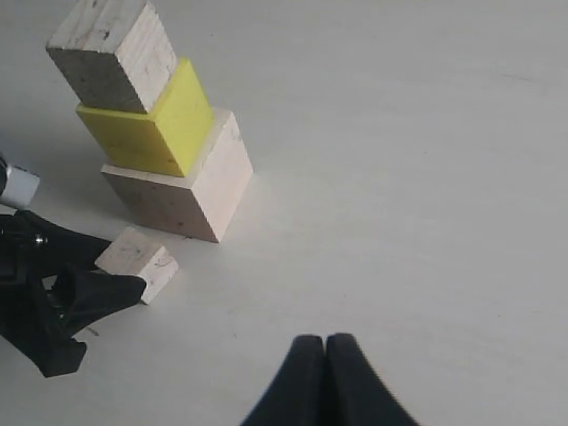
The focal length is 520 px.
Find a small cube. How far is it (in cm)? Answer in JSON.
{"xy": [134, 254], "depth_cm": 40.7}
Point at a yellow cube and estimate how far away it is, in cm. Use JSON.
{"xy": [160, 141], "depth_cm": 35.7}
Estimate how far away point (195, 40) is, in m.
0.61
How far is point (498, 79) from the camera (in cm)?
51.7
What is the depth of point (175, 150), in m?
0.37
